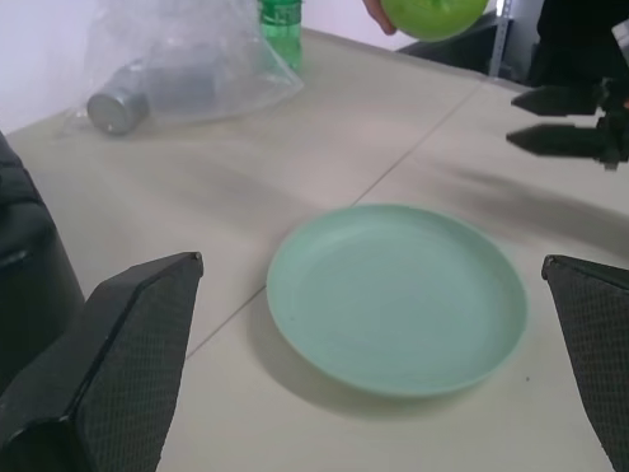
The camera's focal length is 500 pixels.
Of pixel (544, 73) and pixel (329, 253), which lies nearer to the camera? -> Pixel (329, 253).
Let me know the depth of pixel (356, 267). Use meters. -> 0.406 meters.
Pixel (127, 50) or pixel (404, 363), which one's closer? -> Pixel (404, 363).
What distance separates pixel (202, 130) from the camera (meters)? -> 0.597 meters.
